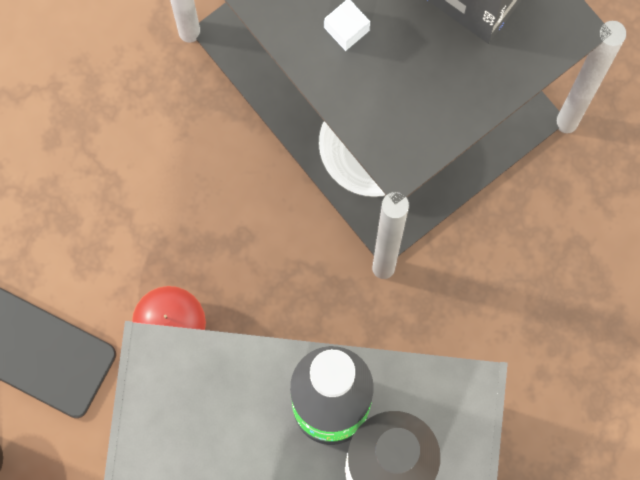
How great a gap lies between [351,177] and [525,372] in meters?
0.249

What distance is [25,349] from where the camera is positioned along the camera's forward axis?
172.2cm

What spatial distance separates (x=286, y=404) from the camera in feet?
4.730

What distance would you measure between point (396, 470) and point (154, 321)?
19.67 inches

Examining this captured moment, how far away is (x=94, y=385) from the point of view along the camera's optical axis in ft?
5.627

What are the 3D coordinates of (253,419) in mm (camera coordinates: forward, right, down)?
(1439, -53, 142)

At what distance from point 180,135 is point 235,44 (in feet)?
0.344

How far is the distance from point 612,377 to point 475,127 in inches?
14.41

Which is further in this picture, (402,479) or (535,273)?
(535,273)

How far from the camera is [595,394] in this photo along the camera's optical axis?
1.721 m

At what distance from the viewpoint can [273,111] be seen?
1.768 metres

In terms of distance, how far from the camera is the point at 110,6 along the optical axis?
1.795m

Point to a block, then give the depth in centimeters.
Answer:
(347,24), 146.5 centimeters

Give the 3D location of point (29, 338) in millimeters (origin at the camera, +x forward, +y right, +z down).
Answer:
(1724, -275, 93)

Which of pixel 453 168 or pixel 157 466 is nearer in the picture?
pixel 157 466

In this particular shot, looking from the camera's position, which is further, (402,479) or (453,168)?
(453,168)

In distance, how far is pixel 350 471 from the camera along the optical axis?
4.219 ft

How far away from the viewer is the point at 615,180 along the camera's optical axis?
176.1 centimetres
